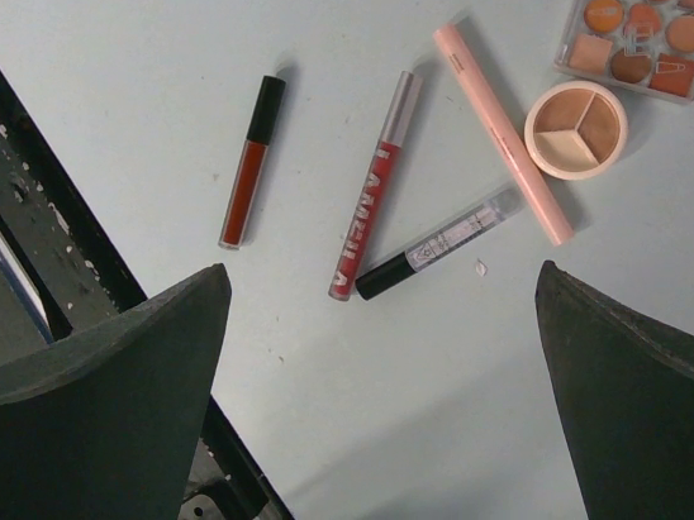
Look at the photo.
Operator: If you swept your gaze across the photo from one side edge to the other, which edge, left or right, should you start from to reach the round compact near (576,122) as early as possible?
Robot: right
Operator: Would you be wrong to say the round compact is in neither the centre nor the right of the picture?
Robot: yes
